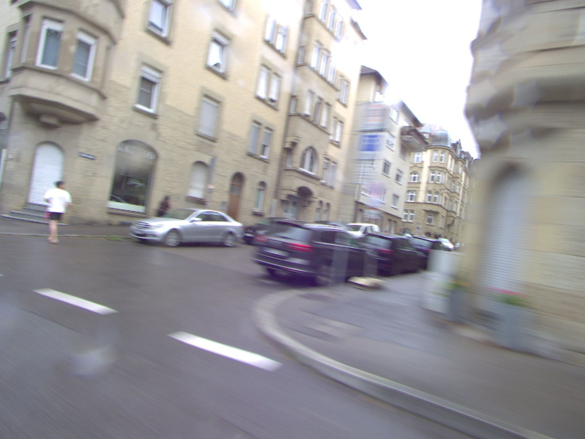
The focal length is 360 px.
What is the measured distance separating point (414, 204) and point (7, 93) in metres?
54.9

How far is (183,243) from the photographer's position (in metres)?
13.2

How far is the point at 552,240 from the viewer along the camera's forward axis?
4.93m

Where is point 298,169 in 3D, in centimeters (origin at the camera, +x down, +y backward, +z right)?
(-330, -2485, 45)

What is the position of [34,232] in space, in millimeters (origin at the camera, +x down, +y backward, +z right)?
(422, -12033, -8345)

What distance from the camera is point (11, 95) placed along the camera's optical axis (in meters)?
15.1

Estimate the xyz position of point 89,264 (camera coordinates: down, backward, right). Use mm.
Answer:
(981, -8396, -4613)

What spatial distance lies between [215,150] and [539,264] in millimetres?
17469

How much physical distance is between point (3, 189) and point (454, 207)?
62.1 metres

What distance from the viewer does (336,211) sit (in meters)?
31.4

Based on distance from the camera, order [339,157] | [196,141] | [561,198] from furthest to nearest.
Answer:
[339,157] > [196,141] > [561,198]

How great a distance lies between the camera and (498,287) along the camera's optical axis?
19.9ft

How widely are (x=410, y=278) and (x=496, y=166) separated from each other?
675 centimetres

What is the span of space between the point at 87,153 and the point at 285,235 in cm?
1068

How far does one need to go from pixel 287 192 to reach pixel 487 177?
61.6ft

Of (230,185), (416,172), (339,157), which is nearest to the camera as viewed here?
(230,185)

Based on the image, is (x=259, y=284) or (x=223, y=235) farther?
(x=223, y=235)

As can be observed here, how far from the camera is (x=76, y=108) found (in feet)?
45.6

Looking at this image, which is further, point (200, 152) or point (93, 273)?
point (200, 152)

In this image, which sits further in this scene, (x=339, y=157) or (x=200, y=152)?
(x=339, y=157)

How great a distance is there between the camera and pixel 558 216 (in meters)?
4.89

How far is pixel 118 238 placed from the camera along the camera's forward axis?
43.7 feet

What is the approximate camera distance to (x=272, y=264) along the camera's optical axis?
8411 mm
